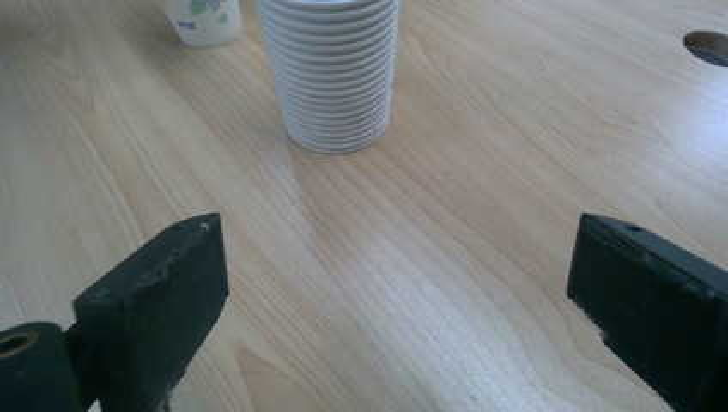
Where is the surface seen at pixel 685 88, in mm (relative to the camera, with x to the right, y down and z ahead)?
(235, -86, 269)

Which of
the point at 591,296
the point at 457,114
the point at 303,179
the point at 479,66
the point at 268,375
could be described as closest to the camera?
the point at 591,296

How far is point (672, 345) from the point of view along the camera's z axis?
0.067m

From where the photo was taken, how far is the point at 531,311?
183 millimetres

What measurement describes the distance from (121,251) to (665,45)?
413 mm

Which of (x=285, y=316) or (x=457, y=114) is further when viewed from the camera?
(x=457, y=114)

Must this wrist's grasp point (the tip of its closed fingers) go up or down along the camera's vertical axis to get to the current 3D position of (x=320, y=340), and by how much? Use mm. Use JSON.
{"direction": "down", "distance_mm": 55}

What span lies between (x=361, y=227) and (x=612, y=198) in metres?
0.149

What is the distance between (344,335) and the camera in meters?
0.177

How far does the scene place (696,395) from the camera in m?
0.064

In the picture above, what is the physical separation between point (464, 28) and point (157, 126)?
250mm

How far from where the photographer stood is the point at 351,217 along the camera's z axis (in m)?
0.213

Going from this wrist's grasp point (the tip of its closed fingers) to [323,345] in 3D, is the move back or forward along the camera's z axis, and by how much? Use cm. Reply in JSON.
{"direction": "forward", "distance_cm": 6.2}

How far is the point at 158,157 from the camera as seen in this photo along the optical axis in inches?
9.34

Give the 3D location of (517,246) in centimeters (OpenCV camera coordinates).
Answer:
(8.4, 2.1, 20.2)

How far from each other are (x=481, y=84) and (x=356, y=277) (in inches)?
6.85

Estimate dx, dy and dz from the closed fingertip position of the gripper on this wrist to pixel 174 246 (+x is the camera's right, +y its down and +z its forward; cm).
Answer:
(-4.7, 0.0, -3.8)

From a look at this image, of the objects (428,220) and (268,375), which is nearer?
(268,375)

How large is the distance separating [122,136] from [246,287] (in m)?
0.145

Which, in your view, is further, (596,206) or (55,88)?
(55,88)

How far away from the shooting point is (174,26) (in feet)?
0.955

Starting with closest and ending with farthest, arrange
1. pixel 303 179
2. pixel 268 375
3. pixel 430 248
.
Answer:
pixel 268 375 < pixel 430 248 < pixel 303 179

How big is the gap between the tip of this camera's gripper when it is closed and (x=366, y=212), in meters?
0.102

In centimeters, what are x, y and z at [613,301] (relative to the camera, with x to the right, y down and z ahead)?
(5.4, 2.0, 7.9)

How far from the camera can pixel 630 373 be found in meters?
0.168

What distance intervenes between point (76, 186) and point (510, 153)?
0.270 metres

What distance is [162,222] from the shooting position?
211 millimetres
